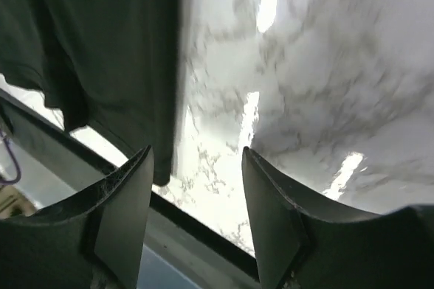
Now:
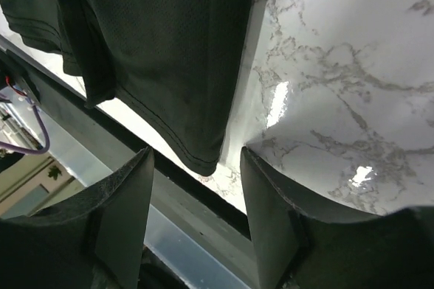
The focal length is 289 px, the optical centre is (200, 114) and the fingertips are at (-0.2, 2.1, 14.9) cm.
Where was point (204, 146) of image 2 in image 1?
[158, 161]
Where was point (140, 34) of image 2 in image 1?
[108, 79]
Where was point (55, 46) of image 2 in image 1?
[36, 85]
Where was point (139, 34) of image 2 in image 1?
[107, 79]
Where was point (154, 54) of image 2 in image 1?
[118, 94]
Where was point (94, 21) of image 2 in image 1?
[72, 69]
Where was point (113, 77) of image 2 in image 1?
[86, 110]
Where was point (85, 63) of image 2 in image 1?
[64, 99]
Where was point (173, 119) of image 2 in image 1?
[134, 142]
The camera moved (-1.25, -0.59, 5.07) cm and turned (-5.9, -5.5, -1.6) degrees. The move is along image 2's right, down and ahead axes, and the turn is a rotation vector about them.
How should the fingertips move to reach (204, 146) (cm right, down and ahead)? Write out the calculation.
Match in image 1: (158, 161)
Lens distortion: small
With the camera's turn undone = (158, 161) rotated by (5.9, 5.5, 1.6) degrees = (185, 130)
Parallax in x = 185 - 204 = -19 px
Pixels from centre = 185 - 200 = -15 px
Depth = (focal length · move right - pixels from centre · move ahead) / parallax = (289 · (-1.25) - (-15) · 5.07) / (-19) = (-361.25 - (-76.05)) / (-19) = -285.2 / (-19) = 15.0 cm
Right of the camera = (x - centre x) · depth / focal length = (204 - 200) · 15.0 / 289 = 0.2 cm
Down from the camera = (y - centre y) · depth / focal length = (146 - 114) · 15.0 / 289 = 1.7 cm
From the fingertips = (right, down, depth) - fingertips = (0.2, 1.7, 15.0) - (-0.2, 2.1, 14.9) = (0.4, -0.4, 0.1) cm
If I closed now, would that point be between the fingertips? yes
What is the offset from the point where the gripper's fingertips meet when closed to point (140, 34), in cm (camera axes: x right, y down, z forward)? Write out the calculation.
Match in image 1: (108, 79)
Lens distortion: small, but the shift is too small to rely on once the turn is undone
Depth ≈ 13.3 cm
Right of the camera = (x - centre x) · depth / focal length = (140 - 200) · 13.3 / 289 = -2.8 cm
Down from the camera = (y - centre y) · depth / focal length = (34 - 114) · 13.3 / 289 = -3.7 cm
From the fingertips = (right, down, depth) - fingertips = (-2.8, -3.7, 13.3) - (-0.2, 2.1, 14.9) = (-2.6, -5.8, -1.6) cm
If I closed now, would that point be between the fingertips? no
